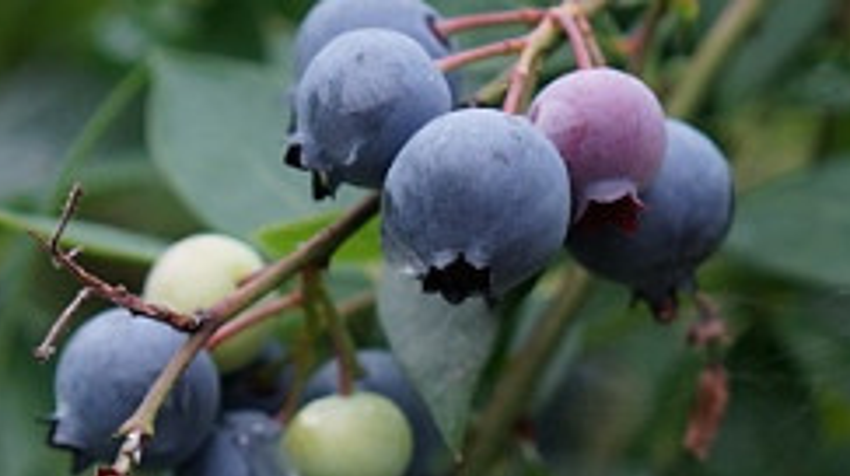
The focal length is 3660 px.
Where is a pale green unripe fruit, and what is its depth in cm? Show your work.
Position in the image: (208, 285)
Edge pixels: (176, 243), (253, 355)
Size in pixels = sqrt((253 - 176)^2 + (355 - 243)^2) = 136 px
True size: about 1.2 cm
Distance from the camera = focal length * true size / size in pixels = 3660 * 1.2 / 136 = 32.3 cm
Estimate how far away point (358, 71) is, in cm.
29.9
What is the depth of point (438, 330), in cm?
31.7
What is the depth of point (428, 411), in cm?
31.8
